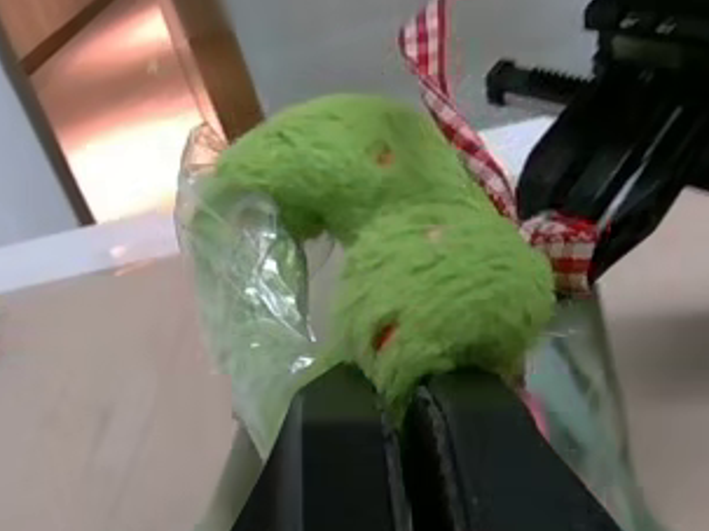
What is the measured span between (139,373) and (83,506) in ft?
0.351

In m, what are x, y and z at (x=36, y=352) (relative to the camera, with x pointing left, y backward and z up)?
(0.198, -0.562, -0.054)

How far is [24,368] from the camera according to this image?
0.546 m

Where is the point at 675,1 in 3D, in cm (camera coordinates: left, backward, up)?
(-8.0, -24.1, 6.6)

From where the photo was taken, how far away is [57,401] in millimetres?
499

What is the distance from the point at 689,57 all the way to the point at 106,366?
376 millimetres

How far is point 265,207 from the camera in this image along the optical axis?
0.403ft

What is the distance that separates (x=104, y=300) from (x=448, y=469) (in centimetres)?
55.6

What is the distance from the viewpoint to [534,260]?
0.349 feet

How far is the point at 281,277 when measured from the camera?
0.121 meters

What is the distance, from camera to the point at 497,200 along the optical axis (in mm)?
131

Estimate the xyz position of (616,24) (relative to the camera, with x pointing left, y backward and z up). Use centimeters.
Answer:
(-6.7, -24.7, 6.2)

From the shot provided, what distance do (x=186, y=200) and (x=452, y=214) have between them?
0.131 ft

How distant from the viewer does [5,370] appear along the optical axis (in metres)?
0.550

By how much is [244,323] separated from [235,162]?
2.2 cm

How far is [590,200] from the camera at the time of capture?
0.748 ft

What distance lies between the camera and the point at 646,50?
0.803 feet
